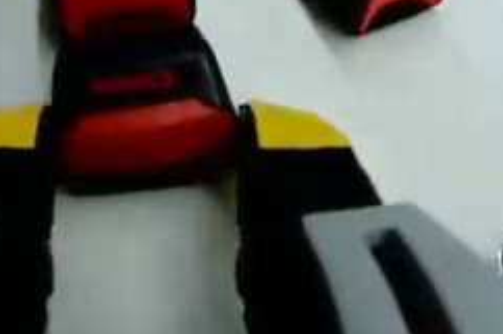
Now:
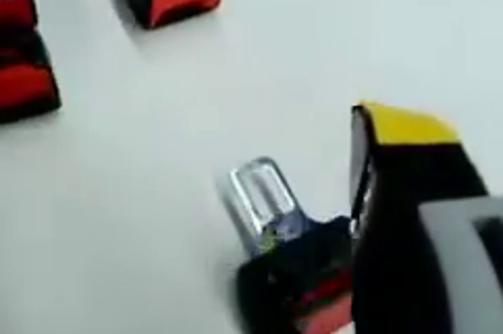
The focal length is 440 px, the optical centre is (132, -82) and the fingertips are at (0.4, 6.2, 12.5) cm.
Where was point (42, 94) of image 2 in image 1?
[218, 145]
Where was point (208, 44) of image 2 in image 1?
[435, 55]
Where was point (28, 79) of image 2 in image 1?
[196, 120]
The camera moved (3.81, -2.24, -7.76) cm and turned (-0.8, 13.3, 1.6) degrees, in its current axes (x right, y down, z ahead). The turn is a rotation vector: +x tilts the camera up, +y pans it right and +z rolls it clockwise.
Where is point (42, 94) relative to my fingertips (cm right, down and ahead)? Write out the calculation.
Same point in image 1: (218, 145)
Lens distortion: too large to triangulate
Estimated depth: about 17.9 cm
Right of the camera: about -3.9 cm
Down from the camera: about 7.7 cm
Offset = (right, down, depth) - fingertips = (-3.9, 7.7, 17.9) - (0.4, 6.2, 12.5) = (-4.3, 1.5, 5.4) cm
If I closed now, would that point be between the fingertips? no
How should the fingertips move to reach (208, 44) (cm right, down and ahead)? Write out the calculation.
Same point in image 1: (435, 55)
Lens distortion: too large to triangulate
Estimated depth: about 22.9 cm
Right of the camera: about 4.1 cm
Down from the camera: about 6.9 cm
Offset = (right, down, depth) - fingertips = (4.1, 6.9, 22.9) - (0.4, 6.2, 12.5) = (3.7, 0.7, 10.4) cm
If I closed now, would that point be between the fingertips? no
